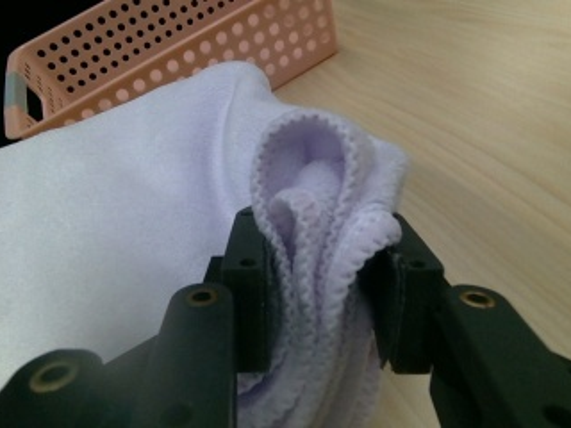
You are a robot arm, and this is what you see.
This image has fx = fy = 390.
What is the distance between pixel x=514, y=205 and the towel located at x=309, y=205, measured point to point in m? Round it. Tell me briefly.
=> Pixel x=514, y=205 and the towel located at x=309, y=205 sit about 0.18 metres from each other.
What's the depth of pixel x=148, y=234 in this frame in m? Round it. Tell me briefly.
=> The z-distance from the camera to pixel x=148, y=234 is 0.16 metres.
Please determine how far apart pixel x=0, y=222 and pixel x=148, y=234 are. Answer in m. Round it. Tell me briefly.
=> As the crow flies, pixel x=0, y=222 to pixel x=148, y=234 is 0.07 metres.
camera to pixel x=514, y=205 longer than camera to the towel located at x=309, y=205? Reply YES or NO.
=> YES
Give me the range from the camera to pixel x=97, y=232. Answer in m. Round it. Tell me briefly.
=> The depth of pixel x=97, y=232 is 0.16 metres.
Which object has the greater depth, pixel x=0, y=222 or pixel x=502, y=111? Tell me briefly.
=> Of pixel x=0, y=222 and pixel x=502, y=111, the one with the larger depth is pixel x=502, y=111.
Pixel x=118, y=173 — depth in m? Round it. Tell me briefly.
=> The z-distance from the camera to pixel x=118, y=173 is 0.18 metres.
